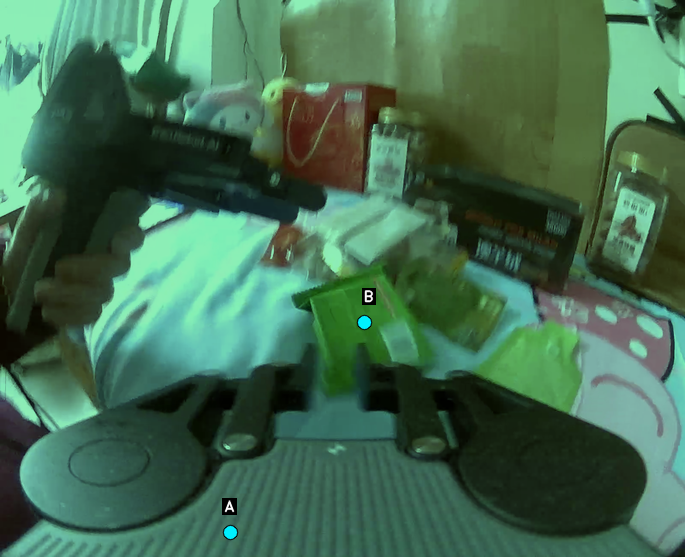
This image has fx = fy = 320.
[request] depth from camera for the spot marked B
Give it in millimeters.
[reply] 195
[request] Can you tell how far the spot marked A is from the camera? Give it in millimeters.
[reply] 34
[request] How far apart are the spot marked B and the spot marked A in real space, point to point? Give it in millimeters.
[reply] 165
